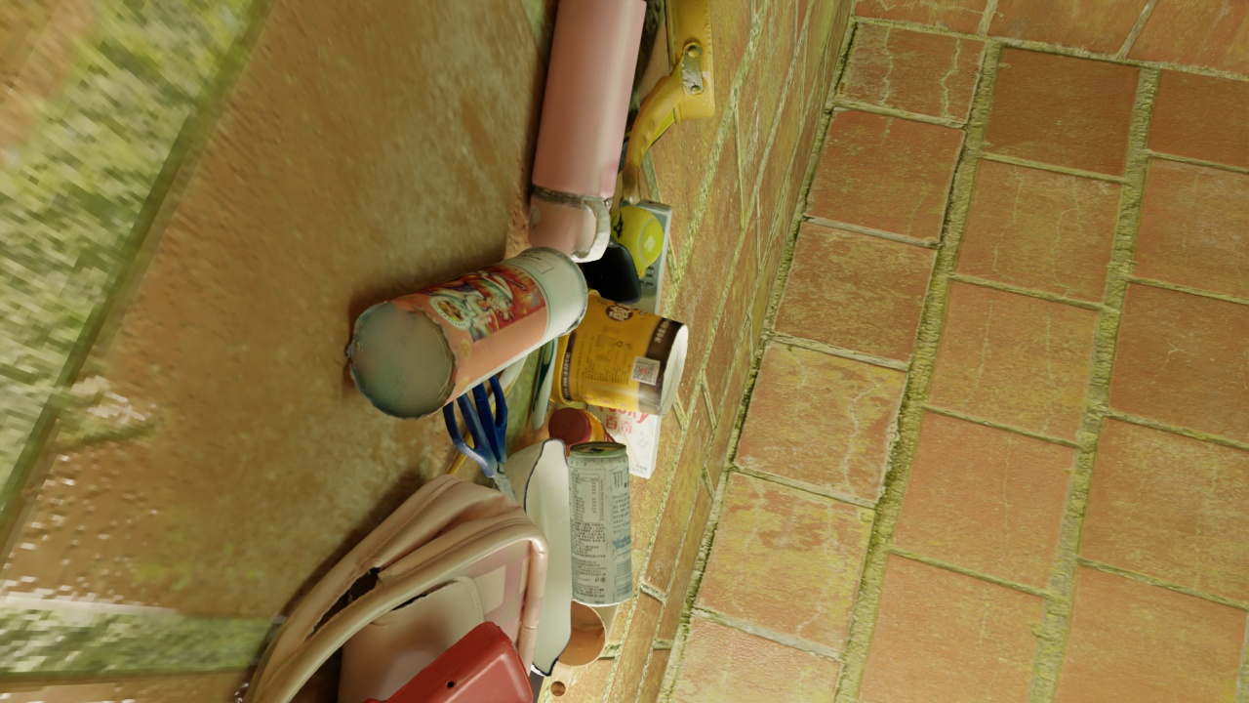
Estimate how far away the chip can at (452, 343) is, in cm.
58.8
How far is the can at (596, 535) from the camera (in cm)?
84.3
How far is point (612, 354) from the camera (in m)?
0.821
